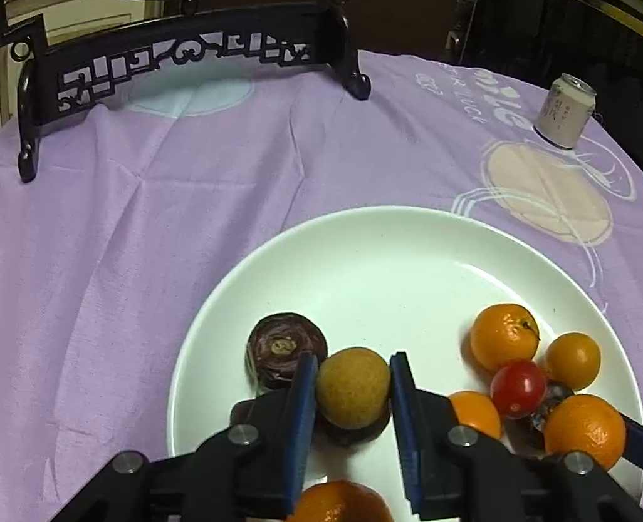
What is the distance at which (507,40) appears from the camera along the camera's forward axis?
880mm

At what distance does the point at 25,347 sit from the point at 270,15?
388mm

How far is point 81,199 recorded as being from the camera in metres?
0.27

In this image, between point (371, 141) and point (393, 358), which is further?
point (371, 141)

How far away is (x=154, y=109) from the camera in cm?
36.2

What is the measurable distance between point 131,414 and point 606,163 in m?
0.58

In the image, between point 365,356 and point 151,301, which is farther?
point 151,301

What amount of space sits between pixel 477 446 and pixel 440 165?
309mm

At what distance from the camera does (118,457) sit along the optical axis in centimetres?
6.9

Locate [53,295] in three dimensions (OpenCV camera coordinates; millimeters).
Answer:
(-177, 22, 208)

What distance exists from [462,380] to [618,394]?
0.10 metres

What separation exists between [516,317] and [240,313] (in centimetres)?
14.3

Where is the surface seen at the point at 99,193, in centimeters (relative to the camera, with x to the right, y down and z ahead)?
(-17.4, -5.2, 26.3)

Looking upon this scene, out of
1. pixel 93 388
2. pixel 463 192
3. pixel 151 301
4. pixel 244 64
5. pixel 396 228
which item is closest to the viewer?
pixel 93 388

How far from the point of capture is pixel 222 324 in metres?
0.18

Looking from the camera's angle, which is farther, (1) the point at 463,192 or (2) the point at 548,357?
(1) the point at 463,192

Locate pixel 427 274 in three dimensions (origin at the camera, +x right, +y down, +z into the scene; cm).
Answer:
(6.7, 0.8, 23.6)

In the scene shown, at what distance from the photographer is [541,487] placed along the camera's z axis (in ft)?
0.20

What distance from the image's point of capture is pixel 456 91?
47.1 cm

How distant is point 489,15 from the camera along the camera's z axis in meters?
0.83

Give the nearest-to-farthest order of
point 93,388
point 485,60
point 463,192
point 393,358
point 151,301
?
1. point 393,358
2. point 93,388
3. point 151,301
4. point 463,192
5. point 485,60

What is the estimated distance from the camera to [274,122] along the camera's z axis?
35.8 cm

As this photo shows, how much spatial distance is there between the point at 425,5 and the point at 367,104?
2.495ft
